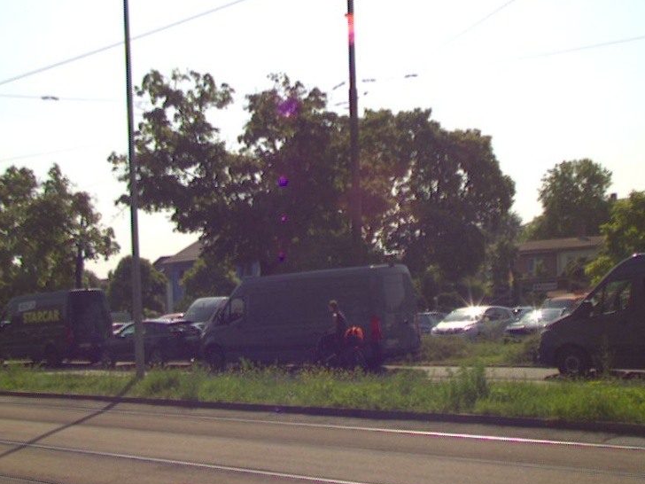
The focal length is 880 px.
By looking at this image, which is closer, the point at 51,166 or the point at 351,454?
the point at 351,454

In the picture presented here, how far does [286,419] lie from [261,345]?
39.5 ft

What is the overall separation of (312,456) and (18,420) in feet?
19.5

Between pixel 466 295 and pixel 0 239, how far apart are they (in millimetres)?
43154

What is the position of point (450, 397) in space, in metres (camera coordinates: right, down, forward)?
(1.71, 2.03, 11.83)

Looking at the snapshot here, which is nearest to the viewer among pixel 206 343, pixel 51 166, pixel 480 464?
pixel 480 464

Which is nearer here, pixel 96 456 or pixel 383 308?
pixel 96 456

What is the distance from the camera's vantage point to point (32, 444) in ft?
33.4

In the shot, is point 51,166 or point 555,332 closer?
point 555,332

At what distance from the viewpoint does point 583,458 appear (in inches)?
328

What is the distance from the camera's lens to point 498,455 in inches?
342

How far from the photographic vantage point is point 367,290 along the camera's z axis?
21920 mm

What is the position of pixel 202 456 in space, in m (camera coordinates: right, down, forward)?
(-1.26, 2.17, 9.03)

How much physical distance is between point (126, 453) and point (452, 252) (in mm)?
41541

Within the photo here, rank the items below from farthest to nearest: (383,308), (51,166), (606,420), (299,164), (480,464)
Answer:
(51,166) > (299,164) > (383,308) > (606,420) > (480,464)

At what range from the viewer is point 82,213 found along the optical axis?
3314cm

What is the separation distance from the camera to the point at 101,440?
10478mm

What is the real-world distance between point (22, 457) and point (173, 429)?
2386mm

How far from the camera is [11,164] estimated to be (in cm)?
3913

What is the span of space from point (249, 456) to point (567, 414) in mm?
4068

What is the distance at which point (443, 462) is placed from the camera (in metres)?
8.21

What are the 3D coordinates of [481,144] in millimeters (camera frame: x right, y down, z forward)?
(9539, -5610, 54997)

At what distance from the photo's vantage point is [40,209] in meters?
32.9
